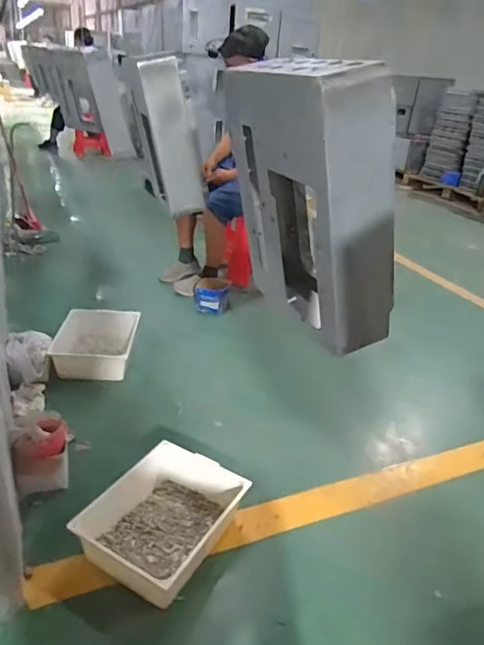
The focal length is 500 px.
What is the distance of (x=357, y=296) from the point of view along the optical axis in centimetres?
83.5

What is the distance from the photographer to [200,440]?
1.583m

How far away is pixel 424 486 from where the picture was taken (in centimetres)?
141.0

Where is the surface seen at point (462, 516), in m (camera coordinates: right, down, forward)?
(0.588, 0.517, 1.336)

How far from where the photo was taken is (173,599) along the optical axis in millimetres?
1083

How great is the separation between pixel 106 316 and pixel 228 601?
48.56 inches

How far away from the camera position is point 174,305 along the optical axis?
2.375 m

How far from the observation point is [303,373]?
5.535ft

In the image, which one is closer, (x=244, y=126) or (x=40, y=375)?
(x=244, y=126)

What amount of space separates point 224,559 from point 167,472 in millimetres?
268

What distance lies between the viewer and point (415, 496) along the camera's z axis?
139.2cm

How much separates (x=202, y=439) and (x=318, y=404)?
393mm

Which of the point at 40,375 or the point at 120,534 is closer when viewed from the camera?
the point at 120,534

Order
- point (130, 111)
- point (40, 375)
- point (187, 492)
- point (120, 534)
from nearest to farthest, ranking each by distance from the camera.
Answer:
1. point (120, 534)
2. point (187, 492)
3. point (40, 375)
4. point (130, 111)

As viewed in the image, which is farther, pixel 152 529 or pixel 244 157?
pixel 152 529

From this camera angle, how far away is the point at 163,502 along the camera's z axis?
1324 mm

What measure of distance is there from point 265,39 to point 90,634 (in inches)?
92.23

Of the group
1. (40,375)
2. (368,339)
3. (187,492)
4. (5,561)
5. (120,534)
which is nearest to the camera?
(368,339)

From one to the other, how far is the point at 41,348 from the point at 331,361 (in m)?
0.999

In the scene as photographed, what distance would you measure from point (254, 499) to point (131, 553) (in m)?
0.447

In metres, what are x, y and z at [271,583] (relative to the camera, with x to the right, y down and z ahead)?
(0.068, 0.601, 1.160)

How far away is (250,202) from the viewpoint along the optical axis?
40.03 inches

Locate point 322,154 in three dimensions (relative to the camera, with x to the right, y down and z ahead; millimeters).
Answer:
(111, -233, 699)
